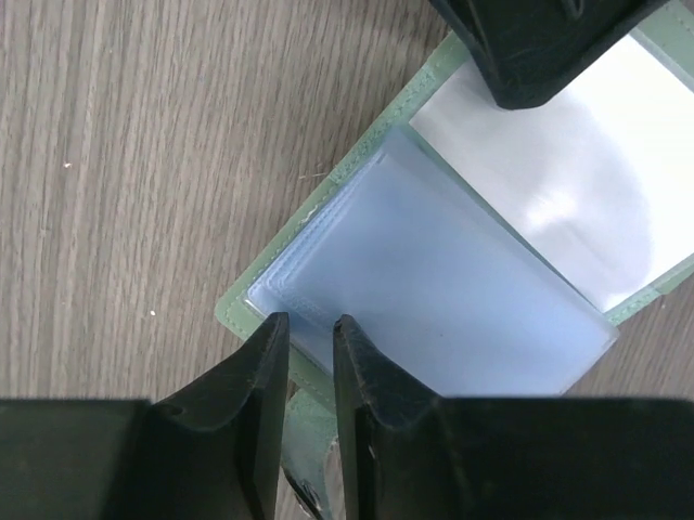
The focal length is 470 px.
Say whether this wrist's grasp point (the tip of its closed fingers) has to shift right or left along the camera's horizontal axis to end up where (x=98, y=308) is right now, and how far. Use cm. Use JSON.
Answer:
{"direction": "left", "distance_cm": 6.9}

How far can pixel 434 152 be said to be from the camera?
0.144m

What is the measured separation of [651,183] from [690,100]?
2.5 centimetres

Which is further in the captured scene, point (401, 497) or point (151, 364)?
point (151, 364)

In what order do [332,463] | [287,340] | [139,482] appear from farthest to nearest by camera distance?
[332,463]
[287,340]
[139,482]

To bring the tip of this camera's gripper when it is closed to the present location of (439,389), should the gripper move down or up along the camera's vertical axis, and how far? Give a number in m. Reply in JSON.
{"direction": "down", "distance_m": 0.021}

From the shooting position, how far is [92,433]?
0.102 feet

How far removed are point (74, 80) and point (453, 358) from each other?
0.141m

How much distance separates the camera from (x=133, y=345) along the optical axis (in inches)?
6.01

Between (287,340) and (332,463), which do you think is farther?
(332,463)

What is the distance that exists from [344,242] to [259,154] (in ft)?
0.123

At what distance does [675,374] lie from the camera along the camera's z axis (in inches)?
6.73

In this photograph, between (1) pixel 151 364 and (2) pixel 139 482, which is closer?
(2) pixel 139 482

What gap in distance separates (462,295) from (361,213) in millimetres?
39

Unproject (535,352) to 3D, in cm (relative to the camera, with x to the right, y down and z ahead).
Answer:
(5.7, 2.8, 14.7)

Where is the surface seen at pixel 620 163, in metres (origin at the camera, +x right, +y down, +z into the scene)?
(0.082, -0.029, 0.145)

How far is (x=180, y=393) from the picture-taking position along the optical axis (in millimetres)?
82

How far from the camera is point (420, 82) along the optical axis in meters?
0.142

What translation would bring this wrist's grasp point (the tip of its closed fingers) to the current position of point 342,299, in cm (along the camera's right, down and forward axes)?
(1.1, -0.8, -0.6)

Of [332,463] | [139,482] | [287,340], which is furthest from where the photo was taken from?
[332,463]

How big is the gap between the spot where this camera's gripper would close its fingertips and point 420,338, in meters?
0.035

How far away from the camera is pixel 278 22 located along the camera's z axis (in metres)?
0.135

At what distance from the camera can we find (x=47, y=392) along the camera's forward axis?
15.4cm

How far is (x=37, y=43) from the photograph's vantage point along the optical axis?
0.428 feet

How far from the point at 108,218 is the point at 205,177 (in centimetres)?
3.4

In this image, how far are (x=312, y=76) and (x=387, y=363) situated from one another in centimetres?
8.8

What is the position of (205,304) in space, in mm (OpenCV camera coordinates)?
(-47, 15, 152)
